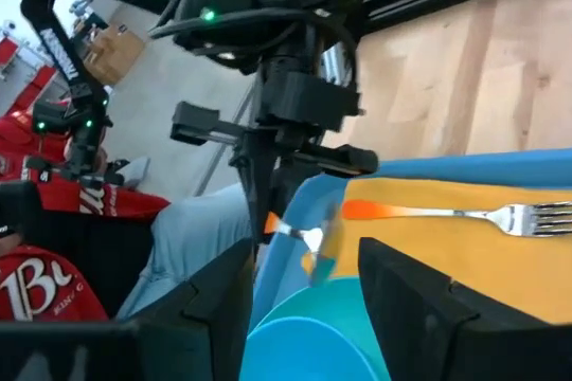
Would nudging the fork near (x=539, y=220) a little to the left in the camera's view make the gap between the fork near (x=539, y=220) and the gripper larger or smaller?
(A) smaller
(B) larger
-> A
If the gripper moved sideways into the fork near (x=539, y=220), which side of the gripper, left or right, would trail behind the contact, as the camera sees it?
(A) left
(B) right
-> A
